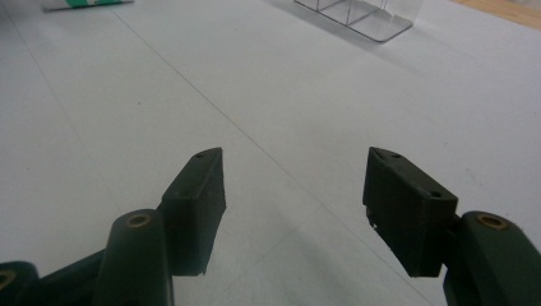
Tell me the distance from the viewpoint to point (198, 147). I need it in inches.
Depth: 7.5 inches.
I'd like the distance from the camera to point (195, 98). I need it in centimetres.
Somewhere near 22.2 centimetres.
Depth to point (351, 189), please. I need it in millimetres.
Roughly 170 millimetres.
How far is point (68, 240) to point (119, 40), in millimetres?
About 208 millimetres apart.
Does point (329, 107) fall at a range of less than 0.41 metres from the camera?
Yes
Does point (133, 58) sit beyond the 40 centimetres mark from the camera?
No
